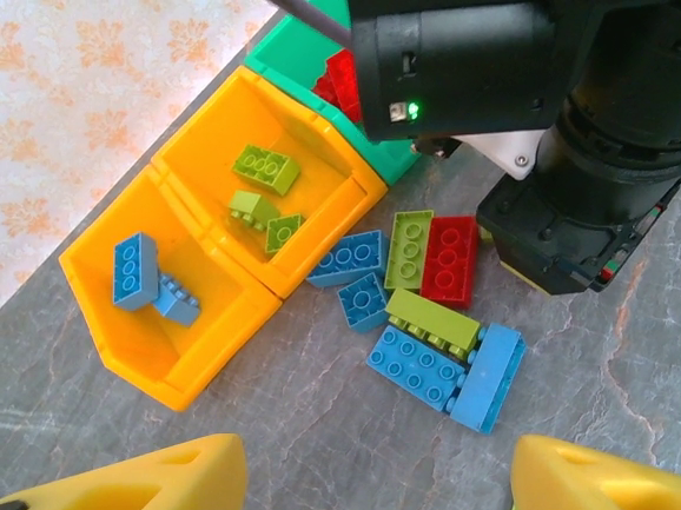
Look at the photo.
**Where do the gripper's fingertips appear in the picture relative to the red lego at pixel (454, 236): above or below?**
Below.

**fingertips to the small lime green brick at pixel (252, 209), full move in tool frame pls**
Left by 10.8 cm, down by 4.4 cm, forward by 31.6 cm.

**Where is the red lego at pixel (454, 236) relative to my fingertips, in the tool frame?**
Right by 5.4 cm, down by 4.2 cm, forward by 24.5 cm.

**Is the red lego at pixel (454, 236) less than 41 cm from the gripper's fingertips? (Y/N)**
Y.

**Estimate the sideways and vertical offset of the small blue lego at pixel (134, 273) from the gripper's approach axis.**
Left by 21.1 cm, down by 9.5 cm.

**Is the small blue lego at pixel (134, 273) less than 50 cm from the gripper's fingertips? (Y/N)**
Y.

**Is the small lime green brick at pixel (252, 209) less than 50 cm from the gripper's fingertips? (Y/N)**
Y.

